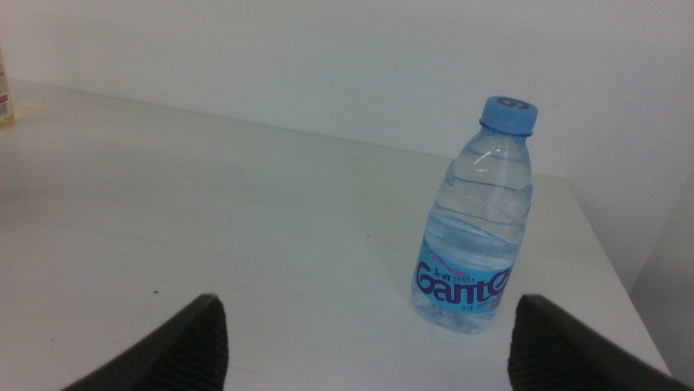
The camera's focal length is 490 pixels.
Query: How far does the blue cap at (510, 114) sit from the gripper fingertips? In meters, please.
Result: It measures 0.208 m.
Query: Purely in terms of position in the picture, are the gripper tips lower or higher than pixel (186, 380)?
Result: The gripper tips are higher in the picture.
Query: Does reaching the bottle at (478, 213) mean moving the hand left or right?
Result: Going by the photo, right.
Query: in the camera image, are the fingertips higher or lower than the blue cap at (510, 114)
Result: The fingertips are lower in the camera image.
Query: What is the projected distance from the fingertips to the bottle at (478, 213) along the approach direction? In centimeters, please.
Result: Roughly 19.0 cm ahead of the tips.
